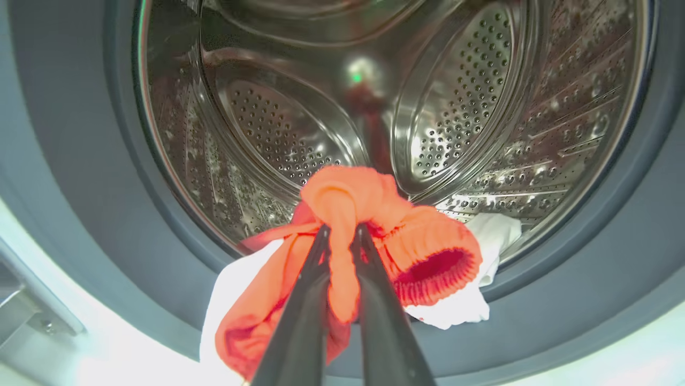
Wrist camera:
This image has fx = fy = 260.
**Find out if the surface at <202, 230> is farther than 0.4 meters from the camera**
no

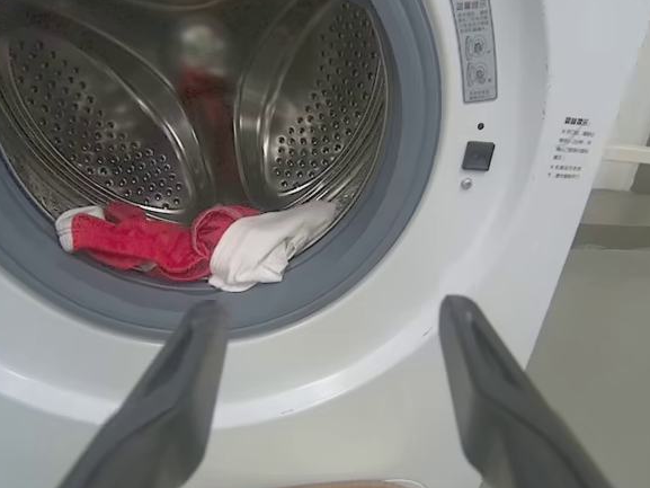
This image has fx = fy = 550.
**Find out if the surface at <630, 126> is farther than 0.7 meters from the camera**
yes

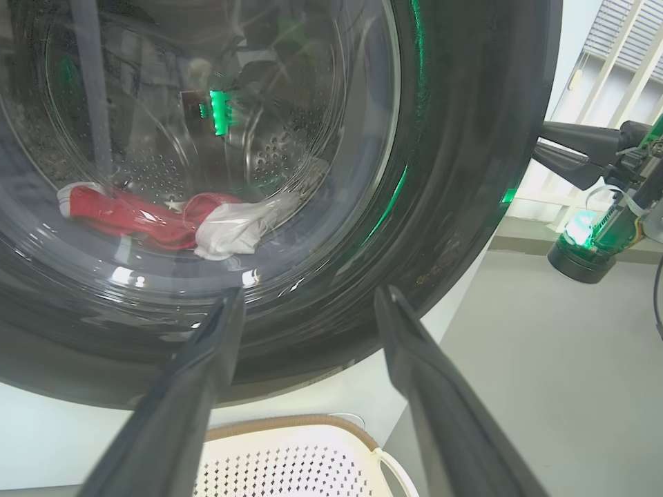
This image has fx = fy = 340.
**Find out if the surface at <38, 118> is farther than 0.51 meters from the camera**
no

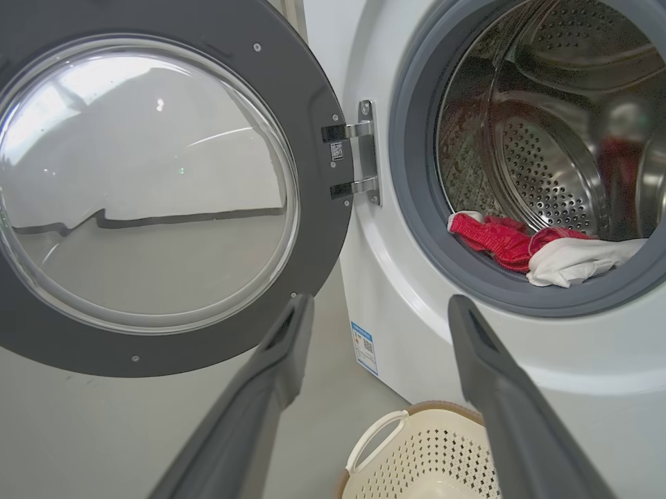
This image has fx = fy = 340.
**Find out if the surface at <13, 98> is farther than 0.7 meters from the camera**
no

